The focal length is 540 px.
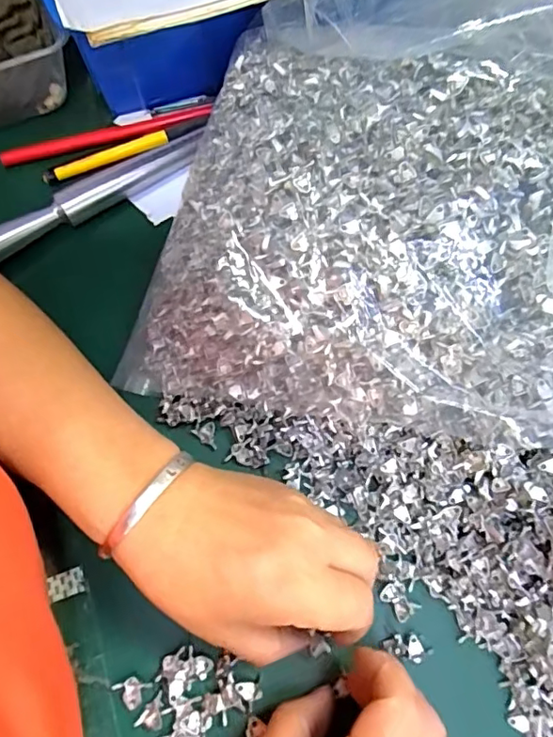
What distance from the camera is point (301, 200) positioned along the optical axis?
27.0cm

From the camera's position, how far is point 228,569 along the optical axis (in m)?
0.224

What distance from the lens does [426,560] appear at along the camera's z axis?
29.0 cm

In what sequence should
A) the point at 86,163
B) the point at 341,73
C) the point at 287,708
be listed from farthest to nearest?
the point at 86,163 > the point at 341,73 > the point at 287,708

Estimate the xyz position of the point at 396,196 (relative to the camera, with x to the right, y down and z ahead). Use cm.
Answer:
(5.8, -8.3, 25.3)

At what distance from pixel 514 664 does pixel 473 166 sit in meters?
0.247

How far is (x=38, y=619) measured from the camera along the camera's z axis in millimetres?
226

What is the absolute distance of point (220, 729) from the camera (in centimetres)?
27.3

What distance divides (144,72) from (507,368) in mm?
325

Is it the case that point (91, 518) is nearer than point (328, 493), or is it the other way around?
point (91, 518)

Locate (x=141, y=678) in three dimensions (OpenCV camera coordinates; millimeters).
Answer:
(-66, 152, 279)

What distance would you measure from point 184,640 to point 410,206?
0.243m

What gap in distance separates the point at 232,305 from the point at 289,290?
0.107 feet

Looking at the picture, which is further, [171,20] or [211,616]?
[171,20]

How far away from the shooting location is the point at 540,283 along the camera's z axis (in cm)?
24.1

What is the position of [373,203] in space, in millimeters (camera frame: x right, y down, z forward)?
(47, -80, 254)

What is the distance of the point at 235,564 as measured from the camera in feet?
0.736

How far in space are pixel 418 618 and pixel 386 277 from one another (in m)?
0.178

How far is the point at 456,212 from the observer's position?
23.9cm

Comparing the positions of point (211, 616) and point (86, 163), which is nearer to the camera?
point (211, 616)

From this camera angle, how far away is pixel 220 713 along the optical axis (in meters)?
0.274

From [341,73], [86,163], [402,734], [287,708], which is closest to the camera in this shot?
[402,734]

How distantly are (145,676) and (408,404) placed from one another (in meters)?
0.187
